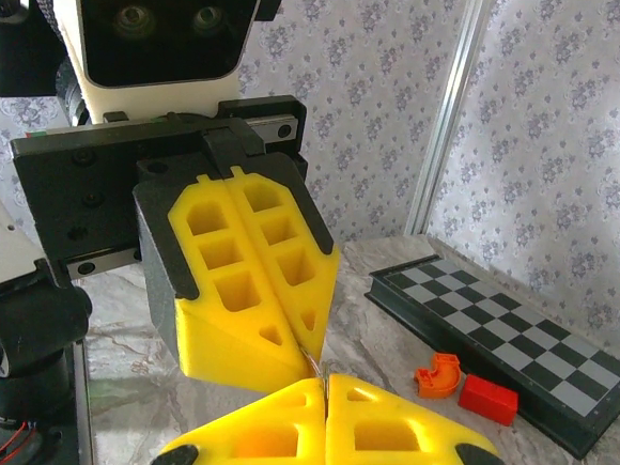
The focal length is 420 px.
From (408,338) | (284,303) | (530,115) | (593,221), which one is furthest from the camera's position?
(530,115)

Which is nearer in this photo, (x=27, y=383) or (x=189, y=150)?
(x=189, y=150)

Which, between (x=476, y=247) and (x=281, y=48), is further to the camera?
(x=476, y=247)

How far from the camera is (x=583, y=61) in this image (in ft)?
2.223

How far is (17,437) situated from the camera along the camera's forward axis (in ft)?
1.207

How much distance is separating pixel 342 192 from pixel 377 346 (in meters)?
0.395

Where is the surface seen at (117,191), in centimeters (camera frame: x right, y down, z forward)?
(-6.2, -1.3, 13.5)

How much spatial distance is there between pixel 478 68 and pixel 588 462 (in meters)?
0.720

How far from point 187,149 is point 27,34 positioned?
128 millimetres

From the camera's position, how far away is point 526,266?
78.6 centimetres

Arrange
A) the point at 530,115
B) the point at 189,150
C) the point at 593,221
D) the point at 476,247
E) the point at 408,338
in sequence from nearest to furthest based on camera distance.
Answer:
the point at 189,150, the point at 408,338, the point at 593,221, the point at 530,115, the point at 476,247

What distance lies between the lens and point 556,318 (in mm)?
738

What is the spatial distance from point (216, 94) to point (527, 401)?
0.508 metres

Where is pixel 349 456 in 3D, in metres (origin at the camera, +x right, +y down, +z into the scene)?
(0.006, 0.033, 0.060)

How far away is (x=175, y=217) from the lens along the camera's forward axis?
117 mm

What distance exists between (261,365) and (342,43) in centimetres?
73.3

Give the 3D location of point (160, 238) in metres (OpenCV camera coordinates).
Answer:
(-0.039, 0.002, 0.111)

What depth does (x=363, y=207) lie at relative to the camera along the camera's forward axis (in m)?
0.930

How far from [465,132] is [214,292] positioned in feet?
2.939

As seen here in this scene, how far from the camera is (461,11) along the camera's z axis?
0.823m

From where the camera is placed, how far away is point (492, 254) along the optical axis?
85.2cm

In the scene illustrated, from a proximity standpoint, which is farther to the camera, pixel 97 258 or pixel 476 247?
pixel 476 247

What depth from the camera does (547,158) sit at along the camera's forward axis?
2.423 ft
